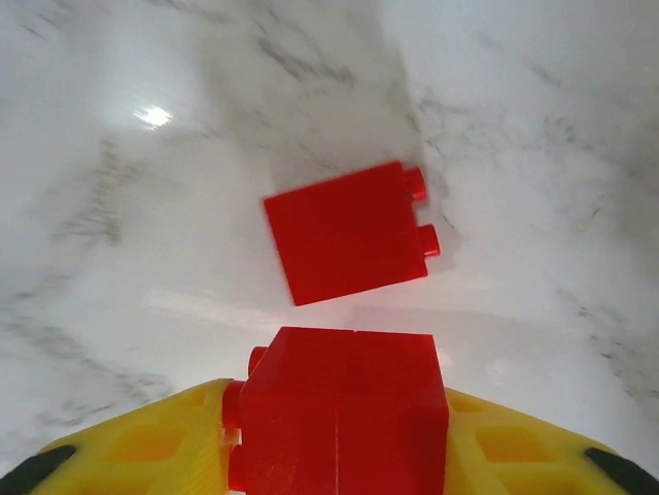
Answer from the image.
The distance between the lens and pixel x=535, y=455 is 64 millimetres.
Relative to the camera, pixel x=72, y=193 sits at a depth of 133 millimetres.
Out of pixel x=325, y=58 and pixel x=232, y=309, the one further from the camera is pixel x=232, y=309.
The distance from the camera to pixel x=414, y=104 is 112 millimetres.
